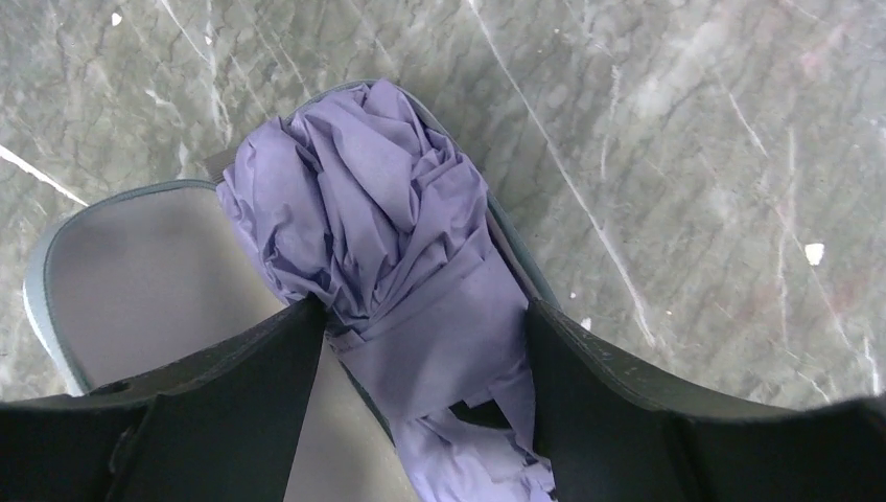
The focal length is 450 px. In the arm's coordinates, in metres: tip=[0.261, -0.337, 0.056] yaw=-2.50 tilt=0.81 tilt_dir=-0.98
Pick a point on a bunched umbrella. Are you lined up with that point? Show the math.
Bunched umbrella: pixel (387, 199)
Going straight down, the gripper lands at: (423, 306)
Gap right in the picture ≈ -0.011 m
Gap up in the picture ≈ 0.034 m
Picture right, in the arm's axes = (cos(yaw), sin(yaw)) = (cos(-2.50), sin(-2.50)) = (-0.801, -0.598)
Picture up, in the arm's axes = (-sin(yaw), cos(yaw)) = (0.598, -0.801)
Move = gap right × picture right + gap up × picture up = -0.011 × (-0.801, -0.598) + 0.034 × (0.598, -0.801) = (0.029, -0.021) m
New position = tip + move = (0.261, -0.337) + (0.029, -0.021) = (0.290, -0.358) m
Length of the move = √(0.029² + (-0.021)²) = 0.036 m
Lined up (within 0.02 m)? 0.036 ≥ 0.02, so no
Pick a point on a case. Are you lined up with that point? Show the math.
Case: pixel (136, 272)
Going straight down, the gripper lands at: (423, 306)
Gap right in the picture ≈ -0.085 m
Gap up in the picture ≈ 0.013 m
Picture right, in the arm's axes = (cos(yaw), sin(yaw)) = (cos(-2.50), sin(-2.50)) = (-0.801, -0.598)
Picture up, in the arm's axes = (-sin(yaw), cos(yaw)) = (0.598, -0.801)
Move = gap right × picture right + gap up × picture up = -0.085 × (-0.801, -0.598) + 0.013 × (0.598, -0.801) = (0.076, 0.040) m
New position = tip + move = (0.261, -0.337) + (0.076, 0.040) = (0.337, -0.297) m
Length of the move = √(0.076² + 0.040²) = 0.086 m
Lined up (within 0.02 m)? 0.086 ≥ 0.02, so no
